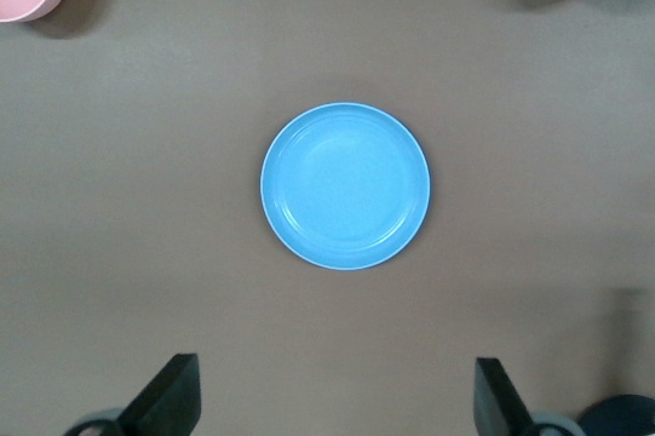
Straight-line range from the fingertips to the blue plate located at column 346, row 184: 16.3 inches.
